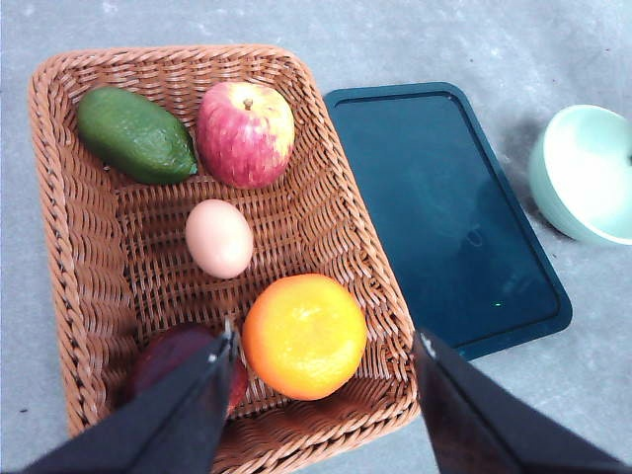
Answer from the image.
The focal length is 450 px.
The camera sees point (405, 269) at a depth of 38 cm.
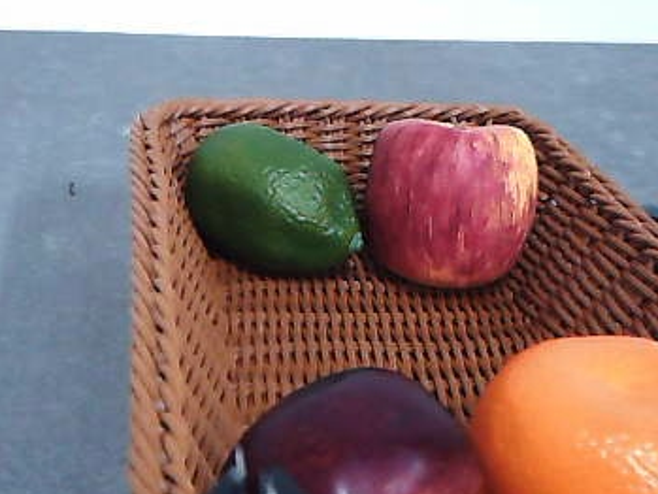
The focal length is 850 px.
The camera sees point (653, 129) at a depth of 62 cm.
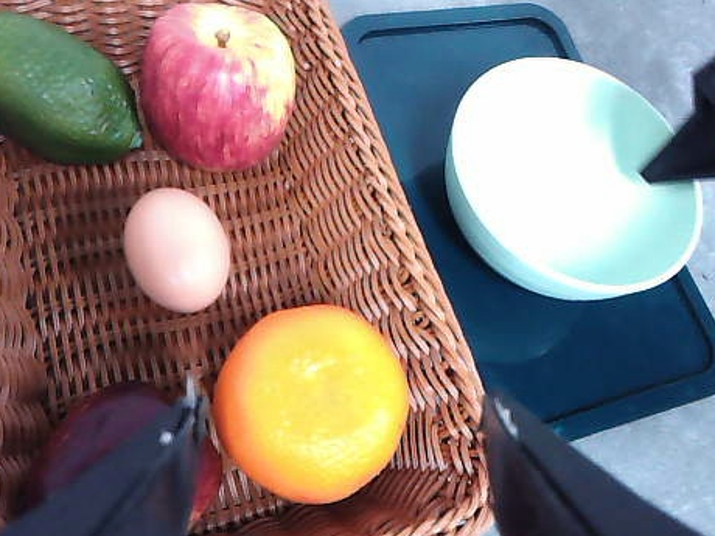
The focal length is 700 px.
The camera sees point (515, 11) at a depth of 47 cm.
